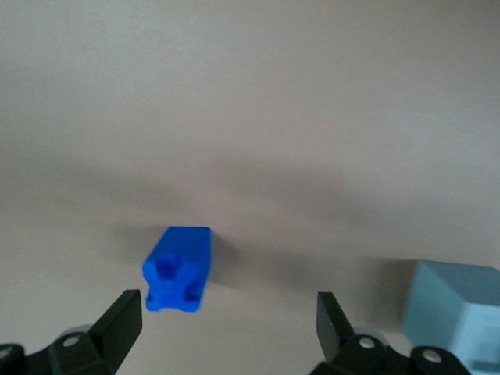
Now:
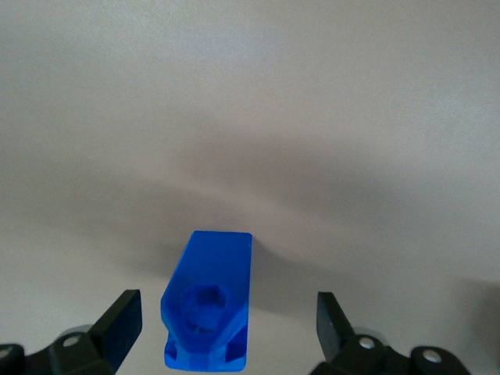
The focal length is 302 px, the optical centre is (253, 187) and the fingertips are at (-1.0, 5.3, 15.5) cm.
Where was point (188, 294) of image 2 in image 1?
[162, 261]
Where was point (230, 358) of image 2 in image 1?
[188, 300]
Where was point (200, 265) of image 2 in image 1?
[171, 245]
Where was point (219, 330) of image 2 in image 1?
[181, 280]
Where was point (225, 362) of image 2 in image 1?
[185, 303]
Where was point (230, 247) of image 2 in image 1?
[195, 237]
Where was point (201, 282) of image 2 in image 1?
[170, 255]
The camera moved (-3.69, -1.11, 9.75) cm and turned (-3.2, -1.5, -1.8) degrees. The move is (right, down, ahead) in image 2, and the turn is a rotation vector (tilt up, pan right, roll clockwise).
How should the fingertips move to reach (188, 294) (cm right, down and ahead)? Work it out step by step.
Match in image 1: (162, 261)
Lens distortion: small
Without the rotation = (162, 261) rotated by (3.2, 1.5, 1.8) degrees = (170, 240)
Disparity in y = 240 - 294 = -54 px
Pixels from centre = 240 - 187 = 53 px
Depth = (focal length · move down - pixels from centre · move ahead) / disparity = (302 · (-1.11) - 53 · 9.75) / (-54) = (-335.22 - 516.75) / (-54) = -851.97 / (-54) = 15.8 cm
Right of the camera = (x - centre x) · depth / focal length = (188 - 253) · 15.8 / 302 = -3.4 cm
Down from the camera = (y - centre y) · depth / focal length = (294 - 187) · 15.8 / 302 = 5.6 cm
Offset = (right, down, depth) - fingertips = (-3.4, 5.6, 15.8) - (-1.0, 5.3, 15.5) = (-2.4, 0.3, 0.3) cm
Between the fingers? maybe
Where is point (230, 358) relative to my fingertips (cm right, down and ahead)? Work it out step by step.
Match in image 1: (188, 300)
Lens distortion: small
Without the rotation = (188, 300) rotated by (3.2, 1.5, 1.8) degrees = (194, 279)
Disparity in y = 279 - 358 = -79 px
Pixels from centre = 279 - 187 = 92 px
Depth = (focal length · move down - pixels from centre · move ahead) / disparity = (302 · (-1.11) - 92 · 9.75) / (-79) = (-335.22 - 897) / (-79) = -1232.22 / (-79) = 15.6 cm
Right of the camera = (x - centre x) · depth / focal length = (230 - 253) · 15.6 / 302 = -1.2 cm
Down from the camera = (y - centre y) · depth / focal length = (358 - 187) · 15.6 / 302 = 8.8 cm
Offset = (right, down, depth) - fingertips = (-1.2, 8.8, 15.6) - (-1.0, 5.3, 15.5) = (-0.2, 3.5, 0.1) cm
Between the fingers? no
